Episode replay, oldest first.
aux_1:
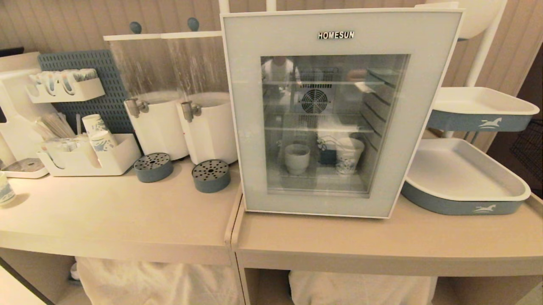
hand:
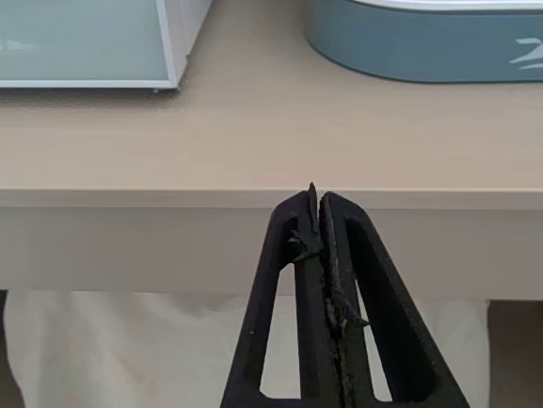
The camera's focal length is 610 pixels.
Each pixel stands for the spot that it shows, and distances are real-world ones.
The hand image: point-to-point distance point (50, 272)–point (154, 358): 24.1 cm
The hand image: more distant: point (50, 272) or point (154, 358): Point (154, 358)
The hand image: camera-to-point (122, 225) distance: 38.6 cm
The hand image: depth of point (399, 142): 39.3 cm
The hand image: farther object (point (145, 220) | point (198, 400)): Point (198, 400)
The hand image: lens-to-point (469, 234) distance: 37.5 cm
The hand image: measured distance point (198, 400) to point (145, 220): 34.4 cm
